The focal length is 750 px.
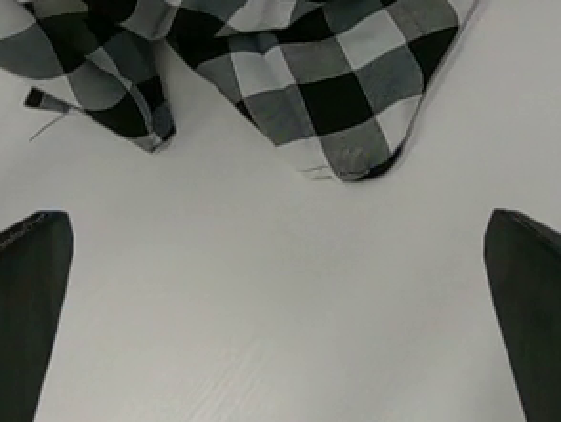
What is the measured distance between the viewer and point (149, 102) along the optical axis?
1.691 feet

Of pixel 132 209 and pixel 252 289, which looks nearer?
pixel 252 289

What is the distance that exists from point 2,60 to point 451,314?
307mm

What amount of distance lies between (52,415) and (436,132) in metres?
0.300

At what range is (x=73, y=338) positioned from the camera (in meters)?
0.493

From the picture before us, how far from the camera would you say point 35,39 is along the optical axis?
44.6 centimetres

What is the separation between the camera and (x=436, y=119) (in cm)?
48.4

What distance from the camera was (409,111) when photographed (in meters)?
0.485

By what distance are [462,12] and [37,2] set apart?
0.278 m

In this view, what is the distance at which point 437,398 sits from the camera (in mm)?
426

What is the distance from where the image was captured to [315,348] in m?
0.453

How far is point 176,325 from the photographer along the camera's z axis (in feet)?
1.572

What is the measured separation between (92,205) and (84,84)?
0.300ft

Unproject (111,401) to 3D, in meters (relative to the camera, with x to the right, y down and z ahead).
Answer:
(-0.104, 0.116, 0.473)

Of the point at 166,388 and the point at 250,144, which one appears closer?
the point at 166,388

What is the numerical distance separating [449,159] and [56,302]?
0.363 metres

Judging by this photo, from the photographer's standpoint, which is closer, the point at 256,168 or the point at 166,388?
the point at 166,388

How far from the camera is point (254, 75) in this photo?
0.501 m

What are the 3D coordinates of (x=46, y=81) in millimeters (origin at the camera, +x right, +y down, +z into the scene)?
(-149, -83, 470)

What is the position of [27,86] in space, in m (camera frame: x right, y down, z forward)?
(-0.198, -0.097, 0.578)

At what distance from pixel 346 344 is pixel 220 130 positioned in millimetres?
171
